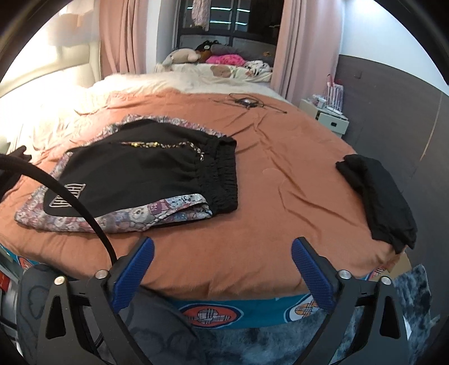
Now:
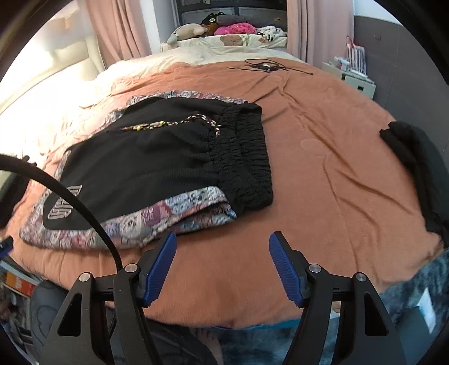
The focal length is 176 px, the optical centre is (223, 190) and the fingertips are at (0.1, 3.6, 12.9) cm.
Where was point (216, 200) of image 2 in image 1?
[200, 201]
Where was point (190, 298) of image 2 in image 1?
[179, 267]
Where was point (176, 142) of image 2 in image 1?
[170, 161]
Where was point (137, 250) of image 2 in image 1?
[139, 233]
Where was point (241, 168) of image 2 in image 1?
[217, 185]
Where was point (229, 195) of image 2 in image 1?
[208, 200]
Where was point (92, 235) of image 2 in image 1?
[102, 220]
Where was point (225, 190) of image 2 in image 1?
[205, 197]
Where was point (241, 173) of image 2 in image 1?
[217, 188]
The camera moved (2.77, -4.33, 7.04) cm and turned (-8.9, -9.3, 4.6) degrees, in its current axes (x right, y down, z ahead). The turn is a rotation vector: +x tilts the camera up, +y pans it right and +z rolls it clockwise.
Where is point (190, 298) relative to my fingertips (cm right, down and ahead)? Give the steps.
Match in image 1: (179, 267)
Lens distortion: too large to triangulate
Estimated depth: about 17.9 cm
Right of the camera: about -3.8 cm
Down from the camera: about 12.8 cm
From the fingertips = (right, down, depth) - fingertips = (-3.8, 12.8, 17.9) - (0.1, 3.6, 12.9) = (-3.9, 9.2, 5.0) cm
Would the fingertips close on that exact spot? no
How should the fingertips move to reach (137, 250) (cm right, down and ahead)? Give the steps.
Match in image 1: (139, 233)
Lens distortion: large, but it mostly cancels out here
With the camera's turn undone = (139, 233) rotated by (8.9, 9.3, -4.6) degrees = (176, 208)
Parallax in y = 208 - 250 = -42 px
Pixels from centre = 208 - 190 = 18 px
Depth = (focal length * move down - pixels from centre * move ahead) / parallax = (176 * (-4.33) - 18 * 7.04) / (-42) = (-762.08 - 126.72) / (-42) = -888.8 / (-42) = 21.2 cm
Right of the camera: about -11.8 cm
Down from the camera: about 8.2 cm
From the fingertips = (right, down, depth) - fingertips = (-11.8, 8.2, 21.2) - (0.1, 3.6, 12.9) = (-11.9, 4.6, 8.3) cm
Would the fingertips close on that exact spot? no
